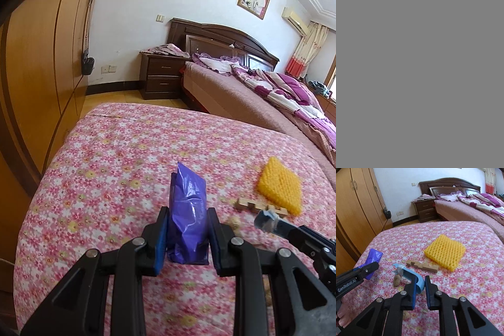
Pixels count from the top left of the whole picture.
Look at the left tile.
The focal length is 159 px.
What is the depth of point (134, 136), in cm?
23.3
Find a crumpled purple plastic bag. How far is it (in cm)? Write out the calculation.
Location: (188, 207)
Opposite edges: (169, 213), (206, 213)
Size in the image = 206 − 169 = 37 px
True size ≈ 2.6 cm
Distance from the camera = focal length × true size ÷ size in the image = 159 × 2.6 ÷ 37 = 11.2 cm
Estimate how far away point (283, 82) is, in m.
1.28
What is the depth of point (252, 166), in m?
0.24
